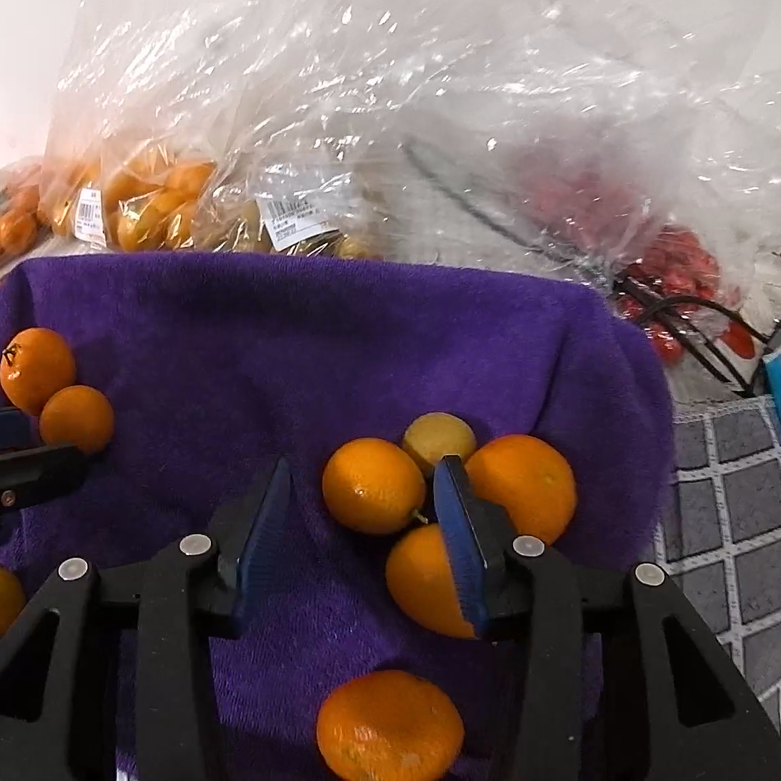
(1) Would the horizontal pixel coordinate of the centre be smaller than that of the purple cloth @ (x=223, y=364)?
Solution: No.
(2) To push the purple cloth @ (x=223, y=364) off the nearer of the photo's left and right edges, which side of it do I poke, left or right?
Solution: Right.
